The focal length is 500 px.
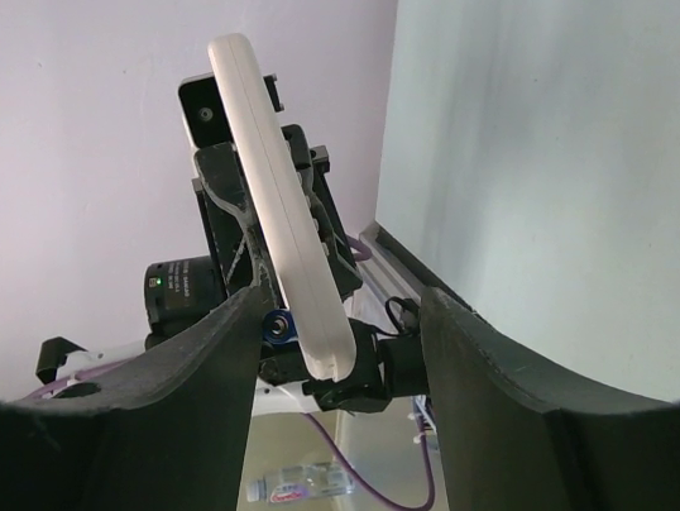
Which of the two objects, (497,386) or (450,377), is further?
(450,377)

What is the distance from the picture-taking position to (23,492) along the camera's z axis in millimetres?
44

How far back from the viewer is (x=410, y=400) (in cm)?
63.3

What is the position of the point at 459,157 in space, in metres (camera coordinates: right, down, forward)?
(0.122, -0.100, 0.500)

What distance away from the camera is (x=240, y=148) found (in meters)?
0.169

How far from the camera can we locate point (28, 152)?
638 mm

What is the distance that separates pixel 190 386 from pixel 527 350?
0.062 meters

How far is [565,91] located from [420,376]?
296 millimetres

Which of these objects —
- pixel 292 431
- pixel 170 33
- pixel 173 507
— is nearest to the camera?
pixel 173 507

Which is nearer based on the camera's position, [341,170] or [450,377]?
[450,377]

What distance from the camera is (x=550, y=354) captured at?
1.240 feet

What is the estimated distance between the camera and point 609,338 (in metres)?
0.320

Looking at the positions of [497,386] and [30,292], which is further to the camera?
[30,292]

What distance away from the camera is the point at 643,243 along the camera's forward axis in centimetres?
29.1

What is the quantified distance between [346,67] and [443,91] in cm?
21.2

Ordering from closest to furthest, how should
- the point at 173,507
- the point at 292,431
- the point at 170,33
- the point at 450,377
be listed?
the point at 173,507, the point at 450,377, the point at 170,33, the point at 292,431

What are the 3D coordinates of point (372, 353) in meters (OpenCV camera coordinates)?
(0.031, 0.095, 0.484)

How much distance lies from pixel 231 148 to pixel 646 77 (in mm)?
245

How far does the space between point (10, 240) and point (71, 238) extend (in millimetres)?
76

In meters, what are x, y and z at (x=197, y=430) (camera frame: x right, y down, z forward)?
(-0.023, 0.029, 0.081)

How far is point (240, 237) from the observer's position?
252mm

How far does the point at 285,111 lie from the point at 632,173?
499 millimetres

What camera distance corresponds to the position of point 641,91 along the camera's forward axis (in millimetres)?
288
